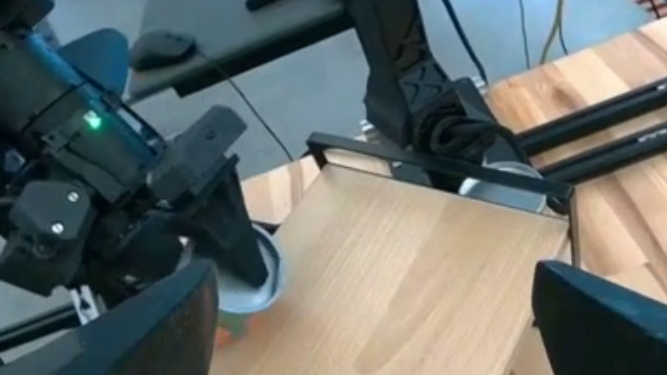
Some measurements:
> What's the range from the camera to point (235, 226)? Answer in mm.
Measured from the camera, point (235, 226) is 330 millimetres away.
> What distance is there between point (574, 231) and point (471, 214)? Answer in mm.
Measured point to point, point (574, 231) and point (471, 214) are 65 millimetres apart.
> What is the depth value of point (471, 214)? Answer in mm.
Point (471, 214) lies at roughly 379 millimetres from the camera.
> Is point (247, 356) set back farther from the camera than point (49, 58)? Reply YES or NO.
YES.
